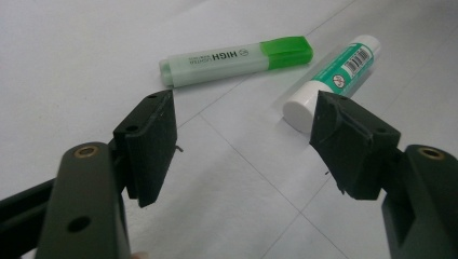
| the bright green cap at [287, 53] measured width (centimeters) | 2.3 |
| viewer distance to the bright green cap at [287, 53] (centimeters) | 18.3 |
